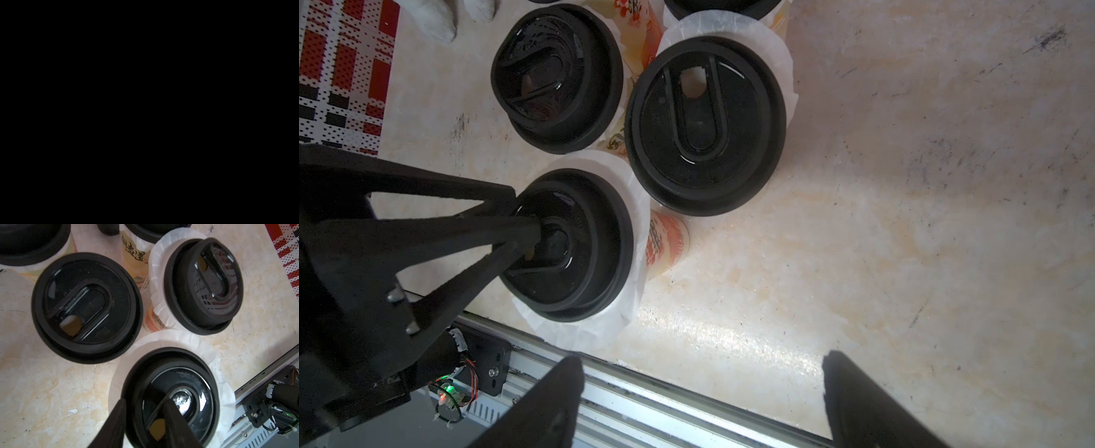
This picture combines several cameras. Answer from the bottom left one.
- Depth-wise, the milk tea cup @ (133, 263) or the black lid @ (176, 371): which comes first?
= black lid
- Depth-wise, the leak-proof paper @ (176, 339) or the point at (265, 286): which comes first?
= leak-proof paper @ (176, 339)
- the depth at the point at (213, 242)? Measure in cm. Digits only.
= 11.1
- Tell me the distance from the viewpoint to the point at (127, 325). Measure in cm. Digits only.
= 10.0
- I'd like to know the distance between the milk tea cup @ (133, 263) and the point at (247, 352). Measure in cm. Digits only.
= 36.6
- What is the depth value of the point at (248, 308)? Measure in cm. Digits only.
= 37.1
